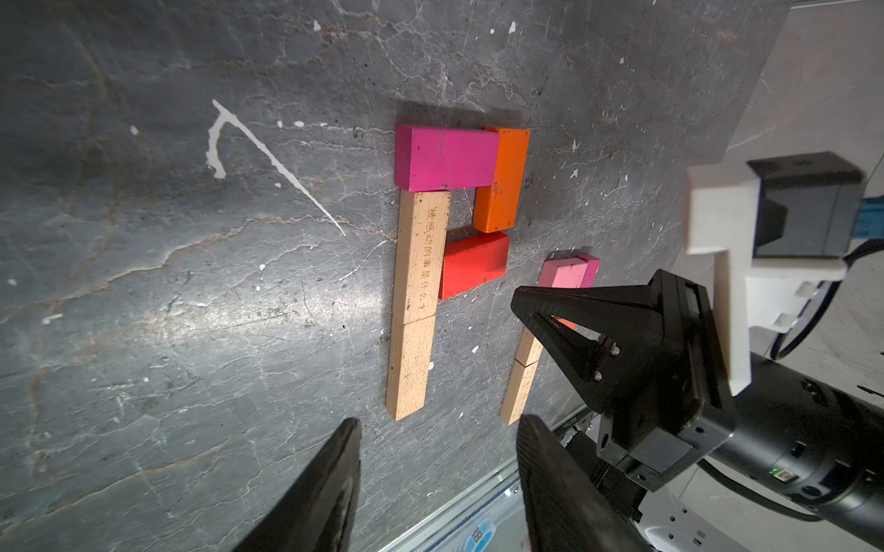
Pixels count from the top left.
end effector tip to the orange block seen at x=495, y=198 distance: 0.138m
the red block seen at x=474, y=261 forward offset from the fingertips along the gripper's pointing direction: 0.120m
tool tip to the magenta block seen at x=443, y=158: 0.119m
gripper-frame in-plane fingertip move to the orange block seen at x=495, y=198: right: 0.034m, up: 0.035m
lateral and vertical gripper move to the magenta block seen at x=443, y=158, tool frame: right: 0.001m, up: 0.062m
